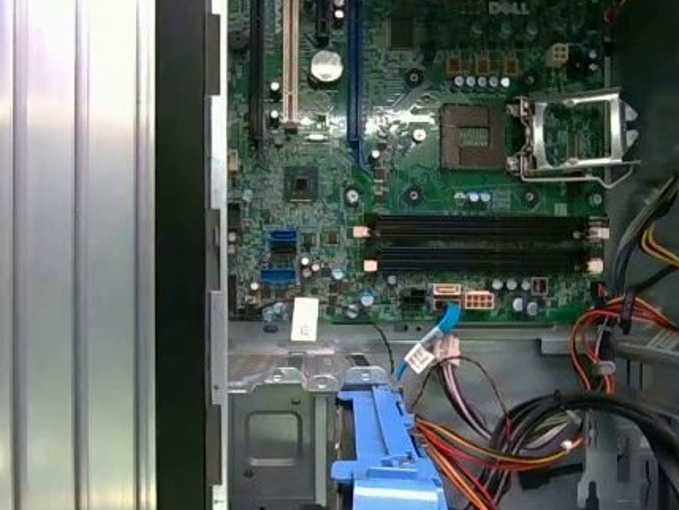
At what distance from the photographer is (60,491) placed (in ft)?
1.306

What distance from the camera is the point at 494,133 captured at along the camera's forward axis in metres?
0.405

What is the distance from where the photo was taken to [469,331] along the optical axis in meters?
0.409

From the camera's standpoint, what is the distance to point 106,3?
41.4 centimetres

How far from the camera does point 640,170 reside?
391 millimetres

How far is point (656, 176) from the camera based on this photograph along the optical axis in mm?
400

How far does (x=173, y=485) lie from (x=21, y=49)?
0.317 meters

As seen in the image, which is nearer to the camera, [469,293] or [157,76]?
[157,76]

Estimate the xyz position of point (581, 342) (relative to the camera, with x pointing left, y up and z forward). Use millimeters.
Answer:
(-156, -57, 399)

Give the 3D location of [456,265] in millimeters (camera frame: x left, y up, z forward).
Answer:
(-74, -7, 396)

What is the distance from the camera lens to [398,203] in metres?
0.401

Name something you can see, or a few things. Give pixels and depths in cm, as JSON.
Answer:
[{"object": "blue rail", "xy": [388, 490], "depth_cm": 12.1}]

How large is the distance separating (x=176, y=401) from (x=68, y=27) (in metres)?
0.293

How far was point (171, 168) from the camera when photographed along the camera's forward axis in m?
0.240

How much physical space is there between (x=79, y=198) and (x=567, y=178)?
0.312m

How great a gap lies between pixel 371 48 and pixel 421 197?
10.0 centimetres

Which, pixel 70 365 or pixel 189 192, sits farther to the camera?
pixel 70 365

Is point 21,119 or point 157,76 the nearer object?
point 157,76
